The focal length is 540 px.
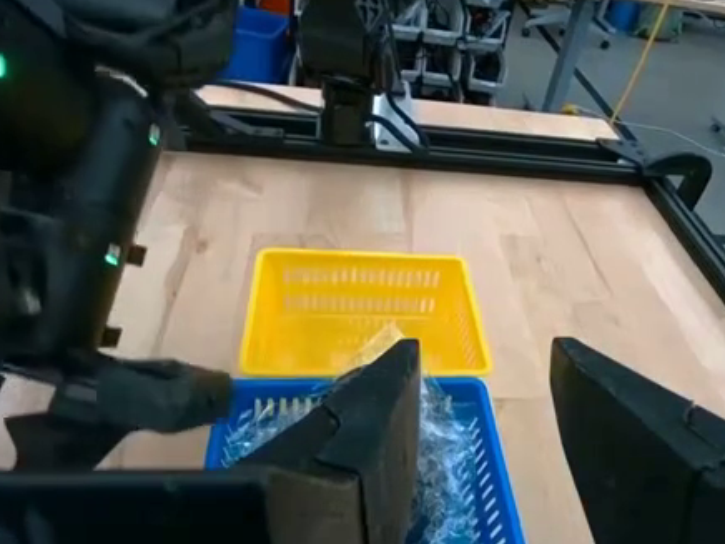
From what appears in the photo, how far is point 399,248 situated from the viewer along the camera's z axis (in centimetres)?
49.8

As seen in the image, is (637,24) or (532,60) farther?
(637,24)

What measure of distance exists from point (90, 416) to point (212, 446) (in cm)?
6.7

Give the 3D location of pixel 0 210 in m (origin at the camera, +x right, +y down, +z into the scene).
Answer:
(-0.137, -0.024, 0.223)

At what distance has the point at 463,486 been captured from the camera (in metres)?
0.27

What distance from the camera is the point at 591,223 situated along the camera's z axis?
0.56m

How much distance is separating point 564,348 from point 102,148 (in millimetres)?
215

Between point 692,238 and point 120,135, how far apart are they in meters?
0.53

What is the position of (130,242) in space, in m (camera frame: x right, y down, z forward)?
(-0.106, -0.014, 0.263)

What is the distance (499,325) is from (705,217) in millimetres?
2284

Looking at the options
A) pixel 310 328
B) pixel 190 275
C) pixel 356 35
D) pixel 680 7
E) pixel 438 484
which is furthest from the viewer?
pixel 680 7

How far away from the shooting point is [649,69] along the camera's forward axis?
12.076 feet

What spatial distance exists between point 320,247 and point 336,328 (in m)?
0.10

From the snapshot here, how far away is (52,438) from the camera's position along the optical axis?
22.6 cm

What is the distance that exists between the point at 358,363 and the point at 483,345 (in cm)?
8.3

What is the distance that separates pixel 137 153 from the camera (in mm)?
252

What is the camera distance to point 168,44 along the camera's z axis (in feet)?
0.79

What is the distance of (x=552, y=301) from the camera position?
45.9 cm

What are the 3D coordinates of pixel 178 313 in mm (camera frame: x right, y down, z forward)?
(-135, 31, 421)

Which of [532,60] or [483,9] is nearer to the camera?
[483,9]

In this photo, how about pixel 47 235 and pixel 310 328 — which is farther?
pixel 310 328

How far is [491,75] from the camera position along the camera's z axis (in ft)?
7.37

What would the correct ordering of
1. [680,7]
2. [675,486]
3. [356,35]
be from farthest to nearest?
[680,7], [356,35], [675,486]
